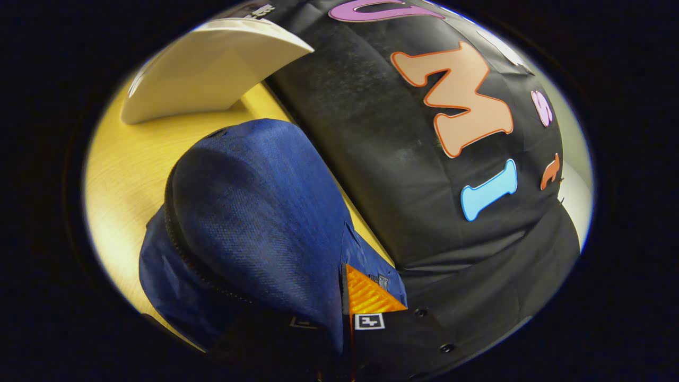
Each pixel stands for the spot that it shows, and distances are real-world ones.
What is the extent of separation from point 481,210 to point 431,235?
0.219 meters

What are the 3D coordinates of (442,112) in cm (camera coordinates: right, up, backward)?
(23.9, 22.2, -29.9)

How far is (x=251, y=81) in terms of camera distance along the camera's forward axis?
0.163 meters

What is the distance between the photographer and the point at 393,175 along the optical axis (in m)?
0.414

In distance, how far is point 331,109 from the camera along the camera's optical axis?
13.79 inches

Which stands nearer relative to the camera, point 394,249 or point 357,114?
point 357,114

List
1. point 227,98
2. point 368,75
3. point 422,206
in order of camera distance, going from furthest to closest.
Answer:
point 422,206 → point 368,75 → point 227,98

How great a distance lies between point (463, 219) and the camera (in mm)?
462

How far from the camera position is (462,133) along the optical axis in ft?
1.047

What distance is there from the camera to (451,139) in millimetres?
334

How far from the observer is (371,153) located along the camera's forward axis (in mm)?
396

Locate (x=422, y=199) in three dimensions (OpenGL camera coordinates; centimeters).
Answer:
(23.1, -1.1, -43.7)

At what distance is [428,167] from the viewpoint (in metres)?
0.386

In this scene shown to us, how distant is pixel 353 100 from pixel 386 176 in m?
0.230

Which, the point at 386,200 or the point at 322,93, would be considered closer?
the point at 322,93

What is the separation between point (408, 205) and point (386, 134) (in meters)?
0.228

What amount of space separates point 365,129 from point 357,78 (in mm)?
145
